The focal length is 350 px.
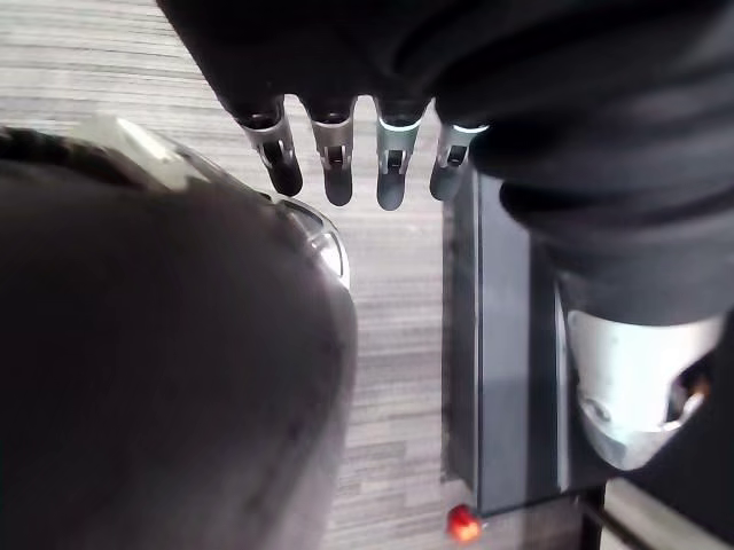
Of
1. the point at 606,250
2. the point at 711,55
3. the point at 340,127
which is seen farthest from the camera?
the point at 340,127

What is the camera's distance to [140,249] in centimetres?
10.4

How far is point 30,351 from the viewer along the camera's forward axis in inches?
2.74

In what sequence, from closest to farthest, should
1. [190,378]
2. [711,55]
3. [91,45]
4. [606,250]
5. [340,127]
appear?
1. [711,55]
2. [606,250]
3. [190,378]
4. [340,127]
5. [91,45]

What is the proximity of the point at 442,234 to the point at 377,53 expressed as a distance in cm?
60.8

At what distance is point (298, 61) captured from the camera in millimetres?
72

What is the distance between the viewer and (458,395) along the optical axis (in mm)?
683

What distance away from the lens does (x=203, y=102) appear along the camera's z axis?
54.3cm

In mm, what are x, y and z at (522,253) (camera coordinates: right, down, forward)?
(240, -52, 574)

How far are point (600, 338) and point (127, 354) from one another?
12.5 centimetres

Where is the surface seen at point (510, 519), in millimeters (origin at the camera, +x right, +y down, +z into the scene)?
(305, 535, 792)

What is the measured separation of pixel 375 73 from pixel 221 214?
99 millimetres

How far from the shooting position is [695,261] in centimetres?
7.1

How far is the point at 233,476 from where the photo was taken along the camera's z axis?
0.10m

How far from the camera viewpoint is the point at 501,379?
0.59 meters

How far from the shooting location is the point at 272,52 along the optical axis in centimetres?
7.0

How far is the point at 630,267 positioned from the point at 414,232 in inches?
22.72

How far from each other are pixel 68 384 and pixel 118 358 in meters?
0.01

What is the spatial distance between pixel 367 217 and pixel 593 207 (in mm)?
567

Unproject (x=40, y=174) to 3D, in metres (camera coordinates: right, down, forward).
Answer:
(-0.098, -0.032, 0.100)

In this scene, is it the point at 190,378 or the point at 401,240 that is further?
the point at 401,240

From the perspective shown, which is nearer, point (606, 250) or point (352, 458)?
point (606, 250)

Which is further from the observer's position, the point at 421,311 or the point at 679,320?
the point at 421,311
